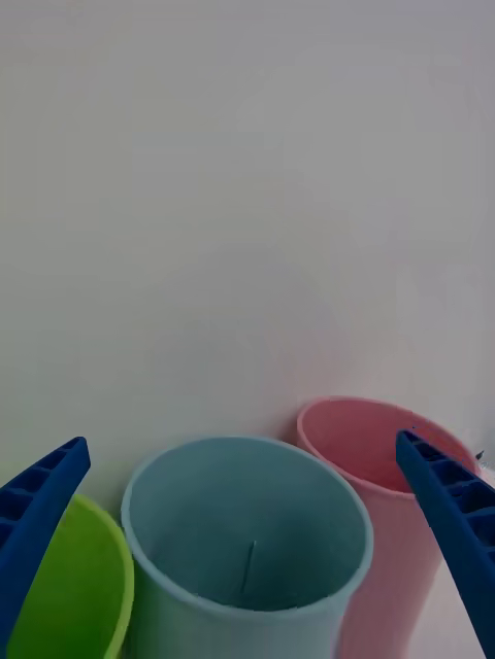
Depth estimate for the spot at pixel (256, 604), please.
Answer: 38.3 cm
Give me the depth of the spot at pixel (466, 311).
Answer: 57.0 cm
Compute the norm of the vector from the spot at pixel (256, 604) to the spot at pixel (133, 28).
Answer: 46.7 cm
what is distance of the spot at pixel (217, 27) to the camera
Answer: 25.5 cm
Depth comparison between the spot at pixel (109, 445) and the spot at pixel (24, 377): which is farther?
Answer: the spot at pixel (109, 445)
